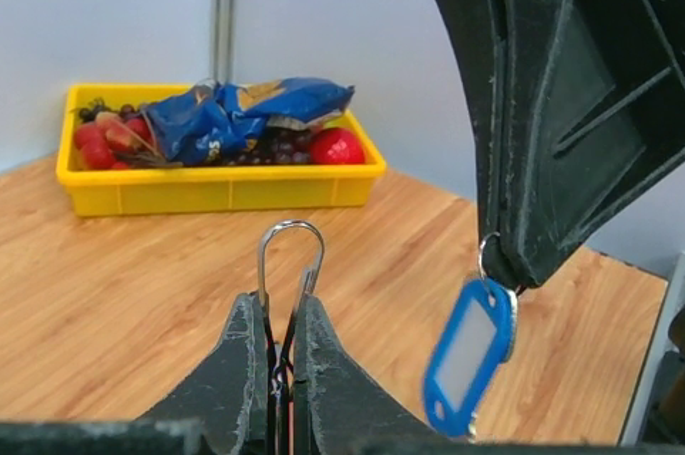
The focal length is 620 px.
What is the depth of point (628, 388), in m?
0.557
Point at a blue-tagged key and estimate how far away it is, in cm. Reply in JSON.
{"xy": [467, 347], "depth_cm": 15.7}
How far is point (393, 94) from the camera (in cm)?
88.1
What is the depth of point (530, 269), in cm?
15.1
